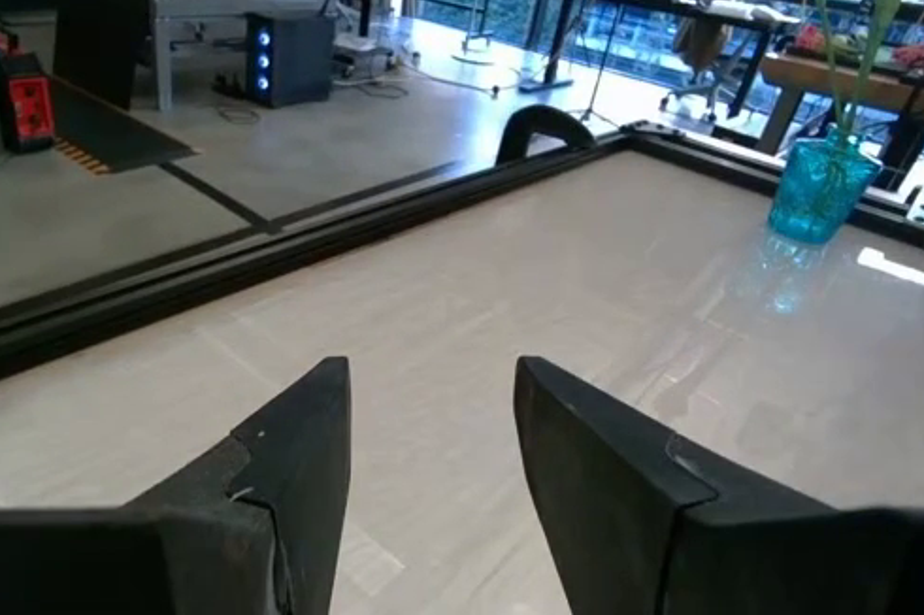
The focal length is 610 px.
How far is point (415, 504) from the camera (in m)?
0.250
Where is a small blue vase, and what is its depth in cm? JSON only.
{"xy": [830, 172], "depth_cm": 52.0}
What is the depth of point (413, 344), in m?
0.346
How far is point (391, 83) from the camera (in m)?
4.301
